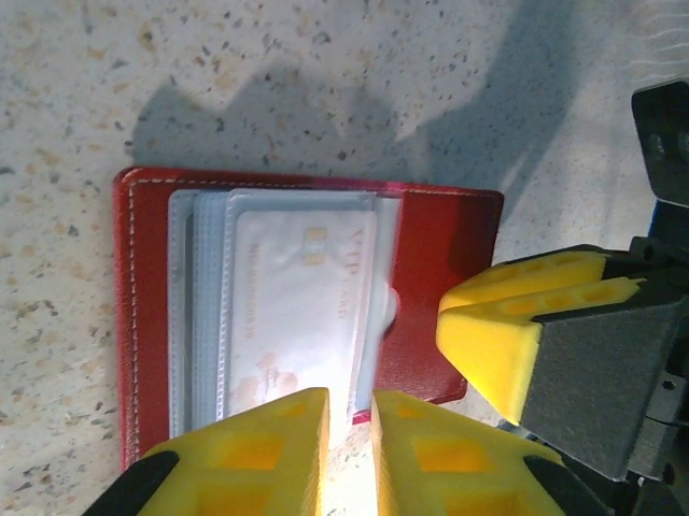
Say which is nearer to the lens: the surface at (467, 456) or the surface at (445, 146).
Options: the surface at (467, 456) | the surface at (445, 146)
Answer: the surface at (467, 456)
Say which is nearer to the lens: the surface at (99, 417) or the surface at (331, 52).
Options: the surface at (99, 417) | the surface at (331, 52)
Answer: the surface at (99, 417)
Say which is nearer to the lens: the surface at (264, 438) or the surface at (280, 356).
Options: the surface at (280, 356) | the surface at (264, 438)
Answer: the surface at (264, 438)
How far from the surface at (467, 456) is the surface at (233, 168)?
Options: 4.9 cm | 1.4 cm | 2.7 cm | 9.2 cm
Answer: 9.2 cm
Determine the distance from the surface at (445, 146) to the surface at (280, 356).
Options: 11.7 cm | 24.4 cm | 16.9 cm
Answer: 11.7 cm
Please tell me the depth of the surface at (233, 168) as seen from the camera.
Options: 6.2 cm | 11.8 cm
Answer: 11.8 cm
